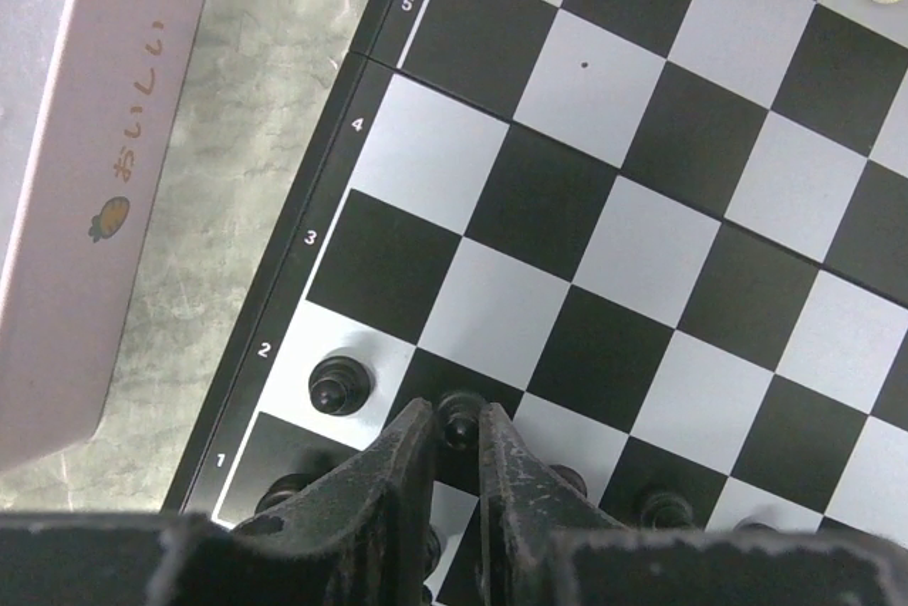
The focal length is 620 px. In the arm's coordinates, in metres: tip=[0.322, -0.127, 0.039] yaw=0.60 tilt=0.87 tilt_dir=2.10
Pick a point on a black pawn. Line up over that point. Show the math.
Black pawn: pixel (338, 383)
Going straight down, the gripper lands at: (454, 409)
Offset right in the picture ~ -0.031 m
Offset up in the picture ~ 0.006 m
Picture right, in the arm's axes = (cos(yaw), sin(yaw)) = (cos(0.60), sin(0.60)) = (0.825, 0.565)
Picture up, in the arm's axes = (-sin(yaw), cos(yaw)) = (-0.565, 0.825)
Move = offset right * picture right + offset up * picture up = -0.031 * (0.825, 0.565) + 0.006 * (-0.565, 0.825) = (-0.029, -0.013) m
New position = tip + move = (0.322, -0.127) + (-0.029, -0.013) = (0.293, -0.140) m
Length of the move = sqrt((-0.029)**2 + (-0.013)**2) = 0.032 m
Lined up already (within 0.02 m)? 0.032 >= 0.02, so no
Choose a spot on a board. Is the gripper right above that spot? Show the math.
Board: pixel (694, 222)
Going straight down, the gripper lands at: (454, 409)
Offset right in the picture ~ 0.064 m
Offset up in the picture ~ 0.051 m
Picture right, in the arm's axes = (cos(yaw), sin(yaw)) = (cos(0.60), sin(0.60)) = (0.825, 0.565)
Picture up, in the arm's axes = (-sin(yaw), cos(yaw)) = (-0.565, 0.825)
Move = offset right * picture right + offset up * picture up = 0.064 * (0.825, 0.565) + 0.051 * (-0.565, 0.825) = (0.024, 0.078) m
New position = tip + move = (0.322, -0.127) + (0.024, 0.078) = (0.346, -0.049) m
Length of the move = sqrt(0.024**2 + 0.078**2) = 0.082 m
Lined up (within 0.02 m)? 0.082 >= 0.02, so no
